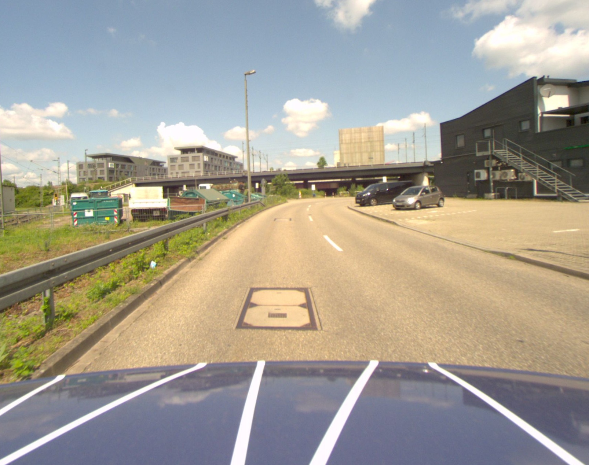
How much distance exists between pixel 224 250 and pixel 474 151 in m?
28.0

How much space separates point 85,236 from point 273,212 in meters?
16.7

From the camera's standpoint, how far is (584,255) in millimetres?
8443

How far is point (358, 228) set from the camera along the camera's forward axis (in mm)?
15849

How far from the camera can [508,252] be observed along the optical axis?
30.7ft

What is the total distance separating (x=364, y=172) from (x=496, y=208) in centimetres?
5757

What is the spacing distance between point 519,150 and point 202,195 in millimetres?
23553

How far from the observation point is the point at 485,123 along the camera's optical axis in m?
28.6

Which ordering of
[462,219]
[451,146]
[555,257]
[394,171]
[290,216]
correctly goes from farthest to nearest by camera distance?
[394,171] → [451,146] → [290,216] → [462,219] → [555,257]

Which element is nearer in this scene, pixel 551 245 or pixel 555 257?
pixel 555 257

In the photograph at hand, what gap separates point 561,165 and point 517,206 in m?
3.96

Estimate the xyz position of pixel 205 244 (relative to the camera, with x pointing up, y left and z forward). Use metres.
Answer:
(-0.35, 2.69, 9.77)

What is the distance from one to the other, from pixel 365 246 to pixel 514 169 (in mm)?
20609

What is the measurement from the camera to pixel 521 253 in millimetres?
9186

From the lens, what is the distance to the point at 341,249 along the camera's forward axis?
33.1 ft

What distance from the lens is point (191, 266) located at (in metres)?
7.50

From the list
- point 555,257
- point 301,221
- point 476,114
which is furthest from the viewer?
point 476,114

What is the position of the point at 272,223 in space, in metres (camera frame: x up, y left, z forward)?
(0.54, 1.33, 18.66)

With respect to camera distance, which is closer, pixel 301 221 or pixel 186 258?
pixel 186 258

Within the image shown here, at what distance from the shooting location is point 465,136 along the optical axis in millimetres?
30664

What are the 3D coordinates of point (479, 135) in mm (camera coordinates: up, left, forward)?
(8436, -15563, 29443)

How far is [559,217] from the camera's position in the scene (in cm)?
1682

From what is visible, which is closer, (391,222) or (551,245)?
(551,245)
